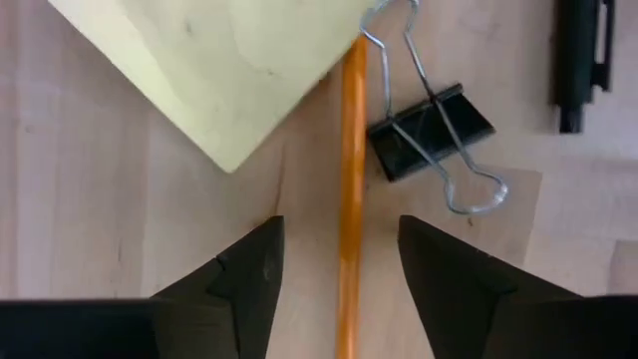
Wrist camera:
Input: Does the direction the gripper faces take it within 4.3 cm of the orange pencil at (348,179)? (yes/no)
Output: Yes
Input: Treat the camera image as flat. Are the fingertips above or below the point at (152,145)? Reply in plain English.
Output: In the camera image, the fingertips are below the point at (152,145).
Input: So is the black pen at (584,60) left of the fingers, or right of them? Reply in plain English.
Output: Right.
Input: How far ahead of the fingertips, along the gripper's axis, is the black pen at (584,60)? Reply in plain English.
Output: Approx. 0.9 cm.
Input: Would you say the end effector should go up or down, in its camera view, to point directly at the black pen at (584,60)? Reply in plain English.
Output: Up, toward the black pen at (584,60).
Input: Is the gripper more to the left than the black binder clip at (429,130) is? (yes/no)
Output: Yes
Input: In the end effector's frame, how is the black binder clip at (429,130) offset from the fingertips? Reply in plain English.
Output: It's 2.5 cm right, 3.4 cm up and 0.6 cm forward in the gripper's frame.
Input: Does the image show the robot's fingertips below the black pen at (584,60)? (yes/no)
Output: Yes.
